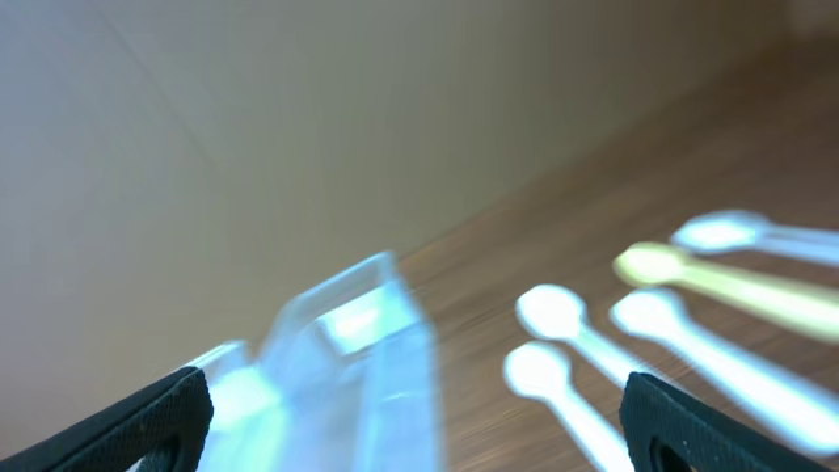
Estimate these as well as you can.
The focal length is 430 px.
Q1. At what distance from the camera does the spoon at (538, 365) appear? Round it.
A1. 33 centimeters.

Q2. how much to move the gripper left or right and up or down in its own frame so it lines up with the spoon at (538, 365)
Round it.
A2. 9 centimeters to the right, then 16 centimeters down.

